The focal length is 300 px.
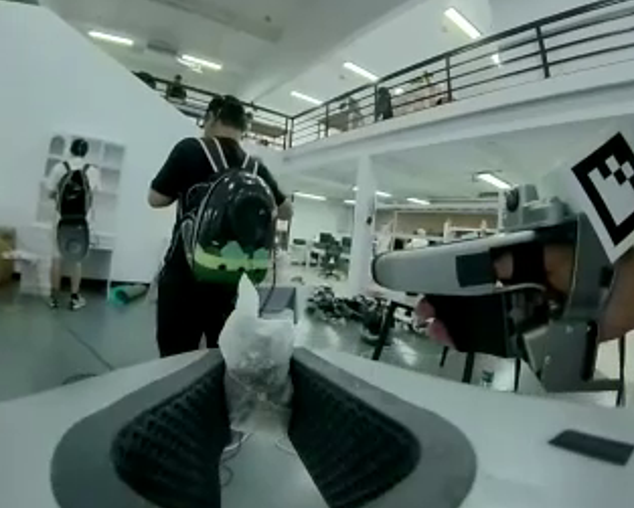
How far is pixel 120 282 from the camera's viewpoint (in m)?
3.81

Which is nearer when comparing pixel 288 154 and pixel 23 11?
pixel 23 11

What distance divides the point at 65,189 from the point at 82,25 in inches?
300.43

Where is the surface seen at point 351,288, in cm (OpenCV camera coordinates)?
(59.7, 59.9, 543.8)

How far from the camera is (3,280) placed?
103.30 inches

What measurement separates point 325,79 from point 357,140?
14.642 ft

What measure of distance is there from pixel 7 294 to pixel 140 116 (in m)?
3.04

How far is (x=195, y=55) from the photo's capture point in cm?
763.1

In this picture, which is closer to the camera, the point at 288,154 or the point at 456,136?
the point at 456,136

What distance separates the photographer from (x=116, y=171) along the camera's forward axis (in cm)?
354.6

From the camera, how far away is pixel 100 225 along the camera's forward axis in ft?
11.48

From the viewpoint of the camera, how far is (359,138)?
5.53 meters

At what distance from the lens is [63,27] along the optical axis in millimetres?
2708

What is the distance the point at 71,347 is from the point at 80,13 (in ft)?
28.80

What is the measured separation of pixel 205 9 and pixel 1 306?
7601 mm

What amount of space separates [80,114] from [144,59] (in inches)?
239.96

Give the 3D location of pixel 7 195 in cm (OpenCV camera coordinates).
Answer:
(-389.4, -60.1, 266.2)

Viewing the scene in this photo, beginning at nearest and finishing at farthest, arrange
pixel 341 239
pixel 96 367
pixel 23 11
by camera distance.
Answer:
1. pixel 96 367
2. pixel 23 11
3. pixel 341 239

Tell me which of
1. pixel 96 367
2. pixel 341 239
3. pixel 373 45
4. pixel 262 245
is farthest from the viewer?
pixel 341 239

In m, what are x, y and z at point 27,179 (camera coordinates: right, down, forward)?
(-3.681, -0.842, 2.799)

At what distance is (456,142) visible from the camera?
4.26 m

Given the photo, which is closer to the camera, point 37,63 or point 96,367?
point 96,367

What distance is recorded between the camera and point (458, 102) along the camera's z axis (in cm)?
388.2
